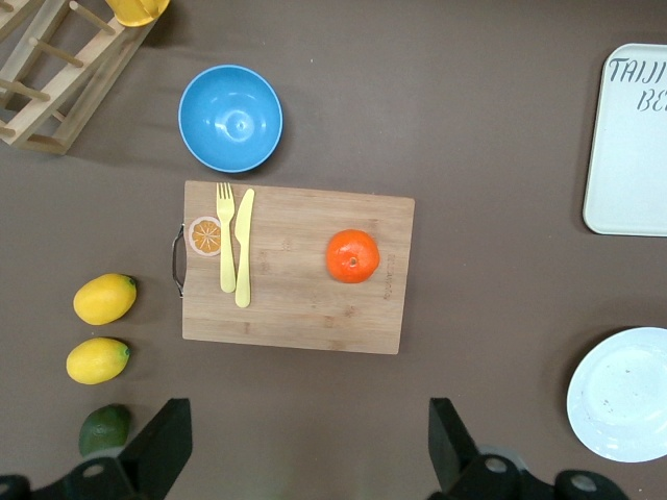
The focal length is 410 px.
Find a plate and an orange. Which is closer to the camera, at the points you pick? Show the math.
Plate: pixel (617, 393), depth ≈ 63.8 cm
Orange: pixel (352, 254), depth ≈ 53.5 cm
Compare the depths: 53.5 < 63.8
Answer: orange
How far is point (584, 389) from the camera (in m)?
0.630
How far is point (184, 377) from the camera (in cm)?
63.2
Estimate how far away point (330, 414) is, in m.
0.645
